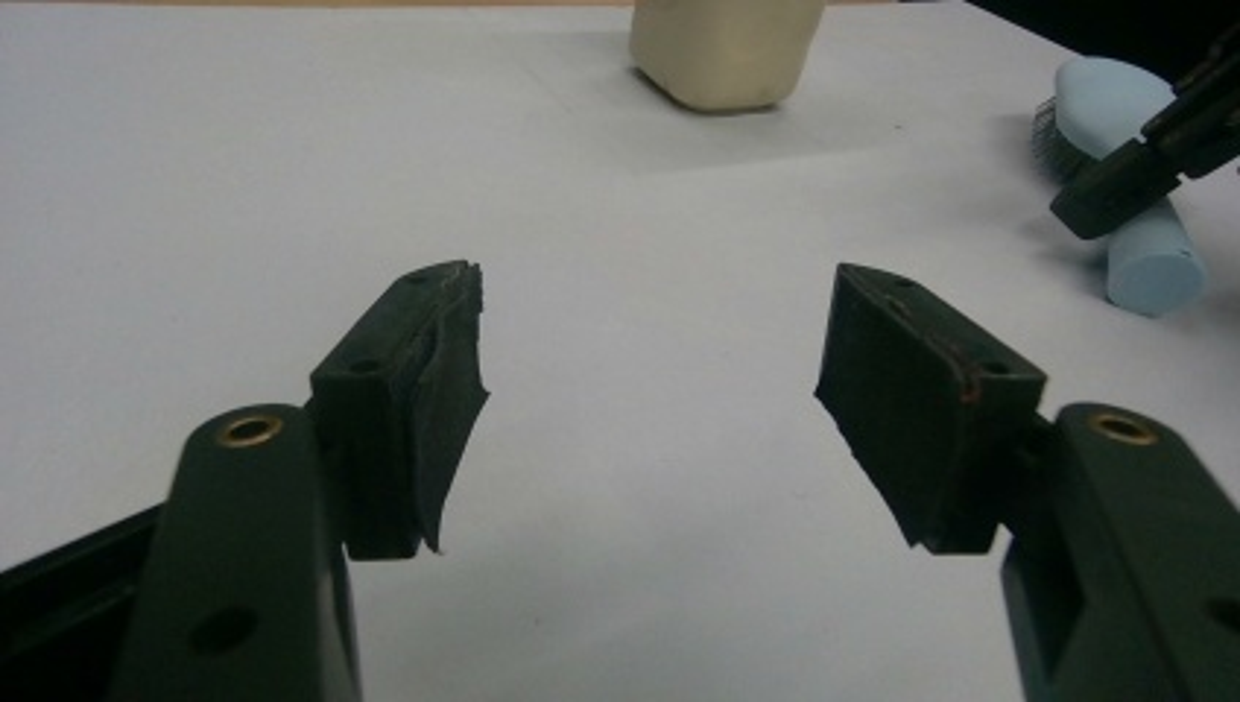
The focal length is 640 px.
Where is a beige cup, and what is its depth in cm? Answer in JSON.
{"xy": [720, 51], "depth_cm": 31.6}
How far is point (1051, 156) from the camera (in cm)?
36.6
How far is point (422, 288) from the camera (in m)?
0.10
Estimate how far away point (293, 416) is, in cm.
7.6
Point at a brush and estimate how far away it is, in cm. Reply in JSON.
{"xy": [1109, 97], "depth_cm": 35.1}
